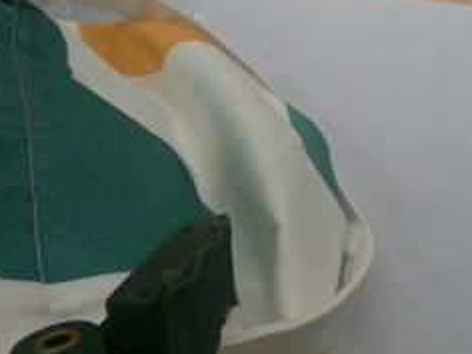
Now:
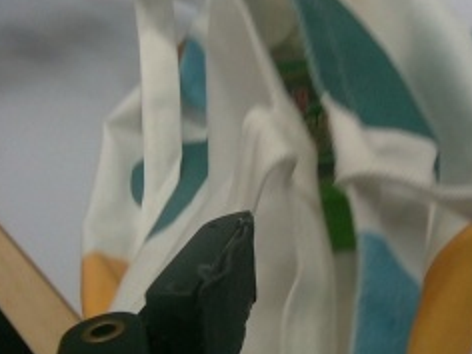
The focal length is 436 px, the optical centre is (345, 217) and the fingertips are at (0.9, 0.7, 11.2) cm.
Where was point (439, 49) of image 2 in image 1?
[236, 136]
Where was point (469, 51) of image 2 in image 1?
[267, 134]
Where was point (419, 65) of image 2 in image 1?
[223, 154]
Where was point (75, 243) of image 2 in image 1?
out of view
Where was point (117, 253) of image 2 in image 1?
out of view
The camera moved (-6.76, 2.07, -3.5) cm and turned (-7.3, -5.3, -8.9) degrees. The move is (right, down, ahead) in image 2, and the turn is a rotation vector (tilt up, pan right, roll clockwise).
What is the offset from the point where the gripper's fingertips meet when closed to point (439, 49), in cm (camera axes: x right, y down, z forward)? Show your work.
In image 1: (236, 136)
Lens distortion: small
With the camera's turn undone = (236, 136) rotated by (7.3, 5.3, 8.9) degrees = (293, 66)
Shift in x = 293 − 439 = -146 px
Pixels from centre = 293 − 345 = -52 px
Depth = (focal length × move right − pixels from centre × move ahead) ÷ shift = (436 × (-6.76) − (-52) × (-3.5)) ÷ (-146) = (-2947.36 − 182) ÷ (-146) = -3129.36 ÷ (-146) = 21.4 cm
Right of the camera = (x − centre x) × depth ÷ focal length = (439 − 345) × 21.4 ÷ 436 = 4.6 cm
Down from the camera = (y − centre y) × depth ÷ focal length = (49 − 217) × 21.4 ÷ 436 = -8.2 cm
Offset = (right, down, depth) − fingertips = (4.6, -8.2, 21.4) − (0.9, 0.7, 11.2) = (3.7, -8.9, 10.2) cm
Is that point where the fingertips would close? no
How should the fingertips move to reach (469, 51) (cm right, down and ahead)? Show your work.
In image 1: (267, 134)
Lens distortion: small
With the camera's turn undone = (267, 134) rotated by (7.3, 5.3, 8.9) degrees = (324, 68)
Shift in x = 324 − 469 = -145 px
Pixels from centre = 324 − 345 = -21 px
Depth = (focal length × move right − pixels from centre × move ahead) ÷ shift = (436 × (-6.76) − (-21) × (-3.5)) ÷ (-145) = (-2947.36 − 73.5) ÷ (-145) = -3020.86 ÷ (-145) = 20.8 cm
Right of the camera = (x − centre x) × depth ÷ focal length = (469 − 345) × 20.8 ÷ 436 = 5.9 cm
Down from the camera = (y − centre y) × depth ÷ focal length = (51 − 217) × 20.8 ÷ 436 = -7.9 cm
Offset = (right, down, depth) − fingertips = (5.9, -7.9, 20.8) − (0.9, 0.7, 11.2) = (5.0, -8.6, 9.6) cm
Is that point where the fingertips would close? no
